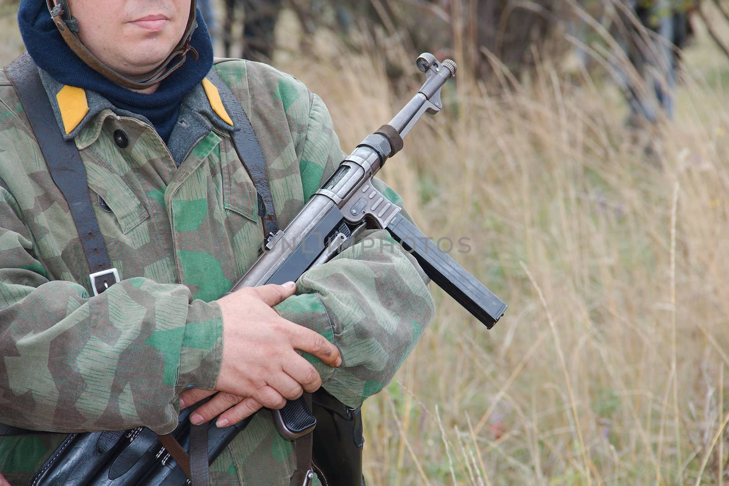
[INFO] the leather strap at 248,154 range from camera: 125 centimeters
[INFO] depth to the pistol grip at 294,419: 121 centimeters
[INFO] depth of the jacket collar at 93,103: 118 centimeters
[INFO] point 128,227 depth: 117 centimeters
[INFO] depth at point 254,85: 130 centimeters
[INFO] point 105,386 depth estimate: 107 centimeters
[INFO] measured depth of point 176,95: 123 centimeters
